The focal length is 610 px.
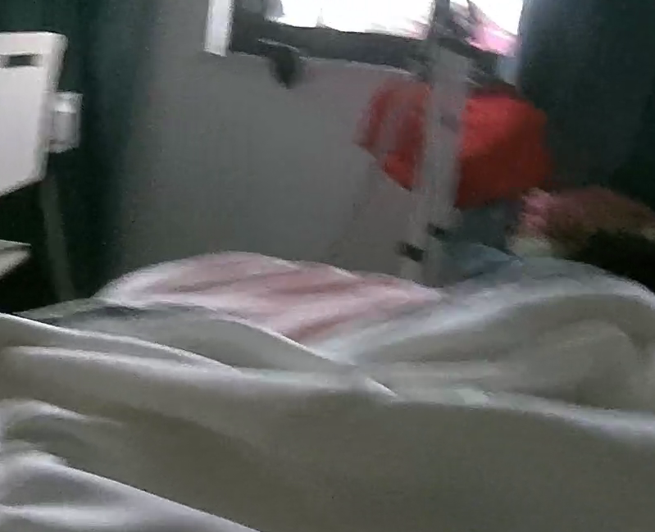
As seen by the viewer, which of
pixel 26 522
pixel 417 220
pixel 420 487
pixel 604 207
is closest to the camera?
pixel 26 522

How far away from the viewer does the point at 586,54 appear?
142.2 cm

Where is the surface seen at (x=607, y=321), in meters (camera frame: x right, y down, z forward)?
(0.208, 0.034, 0.422)

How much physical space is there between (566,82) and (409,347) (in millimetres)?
1291

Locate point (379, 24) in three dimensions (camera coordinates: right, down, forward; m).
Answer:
(0.146, -0.716, 1.690)

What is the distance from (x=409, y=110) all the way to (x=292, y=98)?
1.772ft

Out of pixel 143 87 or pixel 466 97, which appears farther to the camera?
pixel 143 87

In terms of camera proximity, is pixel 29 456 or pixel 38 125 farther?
pixel 38 125

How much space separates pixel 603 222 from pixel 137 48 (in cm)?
135.7

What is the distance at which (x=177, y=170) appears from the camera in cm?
177.8

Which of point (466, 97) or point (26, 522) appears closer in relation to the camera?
point (26, 522)

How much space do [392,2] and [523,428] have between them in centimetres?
161.6

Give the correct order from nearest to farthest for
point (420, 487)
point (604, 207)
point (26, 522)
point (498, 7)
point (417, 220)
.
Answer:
point (26, 522), point (420, 487), point (417, 220), point (604, 207), point (498, 7)

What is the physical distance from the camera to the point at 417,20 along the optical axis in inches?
65.49

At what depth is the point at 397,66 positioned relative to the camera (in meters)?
1.63

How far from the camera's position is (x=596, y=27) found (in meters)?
1.40

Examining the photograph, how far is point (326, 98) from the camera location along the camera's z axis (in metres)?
1.66

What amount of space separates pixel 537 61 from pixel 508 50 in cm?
7.8

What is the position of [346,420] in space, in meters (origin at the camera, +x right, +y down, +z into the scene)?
(0.010, 0.081, 0.314)

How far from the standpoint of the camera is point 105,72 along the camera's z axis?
1.65 meters

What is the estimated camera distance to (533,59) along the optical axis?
145.2 centimetres

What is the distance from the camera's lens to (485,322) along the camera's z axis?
1.387ft

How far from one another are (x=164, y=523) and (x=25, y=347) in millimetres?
199
